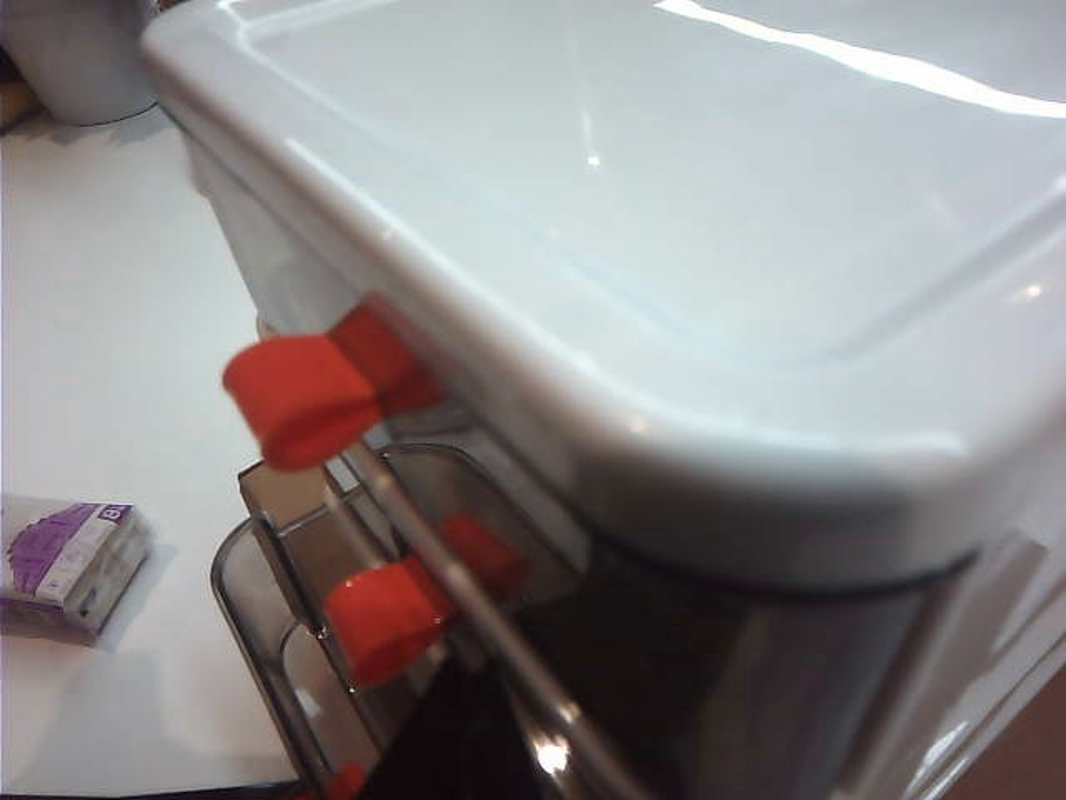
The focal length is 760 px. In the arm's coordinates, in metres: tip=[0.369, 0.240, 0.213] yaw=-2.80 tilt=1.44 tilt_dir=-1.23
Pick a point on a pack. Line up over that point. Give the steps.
Pack: at (67, 569)
Going straight down, the gripper lands: below the picture
Error right in the picture ≈ -0.192 m
Error up in the picture ≈ 0.143 m
Picture right, in the arm's axes = (cos(yaw), sin(yaw)) = (cos(-2.80), sin(-2.80)) = (-0.942, -0.335)
Picture up, in the arm's axes = (-sin(yaw), cos(yaw)) = (0.335, -0.942)
Move = error right × picture right + error up × picture up = -0.192 × (-0.942, -0.335) + 0.143 × (0.335, -0.942) = (0.229, -0.070) m
Goal = tip + move = (0.369, 0.240) + (0.229, -0.070) = (0.598, 0.170) m
Distance to move = √(0.229² + (-0.070)²) = 0.239 m
Lined up before the move (within 0.02 m)? 0.239 ≥ 0.02, so no
